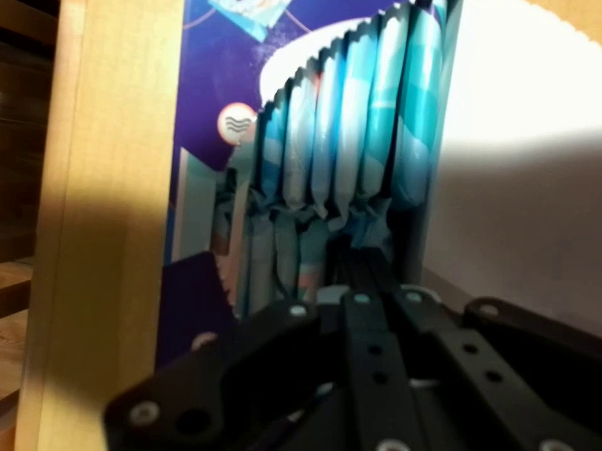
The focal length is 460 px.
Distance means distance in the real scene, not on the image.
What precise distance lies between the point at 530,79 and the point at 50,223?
303mm

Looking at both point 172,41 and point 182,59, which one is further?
point 172,41

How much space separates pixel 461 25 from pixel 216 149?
0.09 meters

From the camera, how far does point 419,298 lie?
0.424ft

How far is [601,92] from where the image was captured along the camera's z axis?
145 mm

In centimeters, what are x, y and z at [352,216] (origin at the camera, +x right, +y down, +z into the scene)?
(1.9, -0.3, 17.5)

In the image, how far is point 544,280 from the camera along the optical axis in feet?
0.53

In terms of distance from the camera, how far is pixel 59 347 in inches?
12.98

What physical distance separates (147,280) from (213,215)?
0.17 m

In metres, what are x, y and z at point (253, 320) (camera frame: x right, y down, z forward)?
(-0.012, 0.024, 0.115)

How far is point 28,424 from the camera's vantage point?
34.3 centimetres

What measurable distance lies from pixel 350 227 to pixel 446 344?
0.08 m

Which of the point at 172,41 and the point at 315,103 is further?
the point at 172,41

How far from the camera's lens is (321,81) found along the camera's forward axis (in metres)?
0.16

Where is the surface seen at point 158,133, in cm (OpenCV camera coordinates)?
(-9.5, -6.1, 30.1)

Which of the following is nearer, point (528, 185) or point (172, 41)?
point (528, 185)

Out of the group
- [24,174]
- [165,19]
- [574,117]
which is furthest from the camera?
[24,174]

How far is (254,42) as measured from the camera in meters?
0.16

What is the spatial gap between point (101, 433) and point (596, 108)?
0.523 ft

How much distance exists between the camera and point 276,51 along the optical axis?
157 mm

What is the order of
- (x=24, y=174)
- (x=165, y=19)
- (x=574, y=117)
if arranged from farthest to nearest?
1. (x=24, y=174)
2. (x=165, y=19)
3. (x=574, y=117)

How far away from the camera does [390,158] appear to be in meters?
0.17

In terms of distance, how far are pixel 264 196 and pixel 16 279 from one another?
1.047ft
